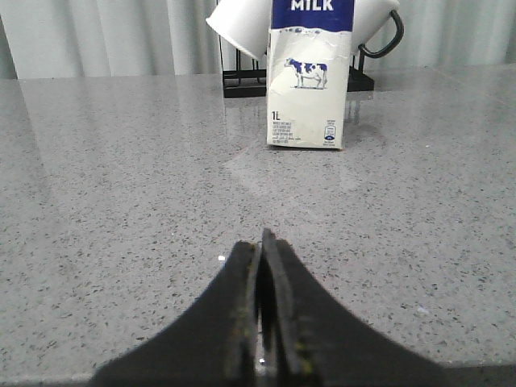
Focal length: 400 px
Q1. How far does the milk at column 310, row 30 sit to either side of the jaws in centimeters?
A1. Right by 4.9 centimeters.

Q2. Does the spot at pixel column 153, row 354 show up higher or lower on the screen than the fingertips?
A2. Lower.

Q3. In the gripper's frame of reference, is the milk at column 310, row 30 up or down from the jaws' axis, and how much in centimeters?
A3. Up by 7.0 centimeters.

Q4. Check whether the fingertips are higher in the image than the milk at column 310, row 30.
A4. No.

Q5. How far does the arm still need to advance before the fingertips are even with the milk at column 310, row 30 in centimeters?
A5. 26.5 centimeters.

